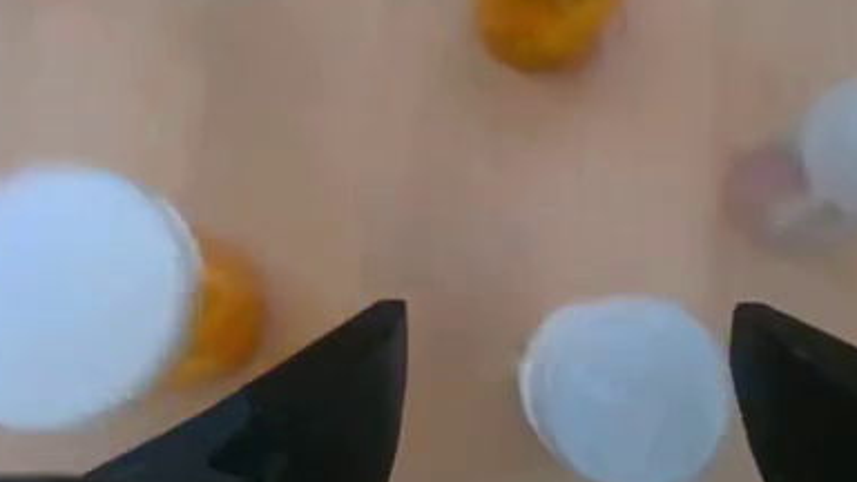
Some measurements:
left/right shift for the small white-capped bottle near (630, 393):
right 1.1 cm
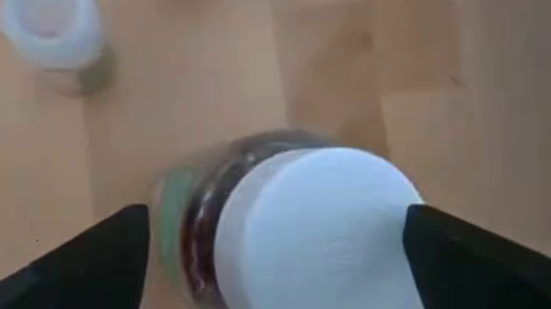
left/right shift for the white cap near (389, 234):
right 2.6 cm
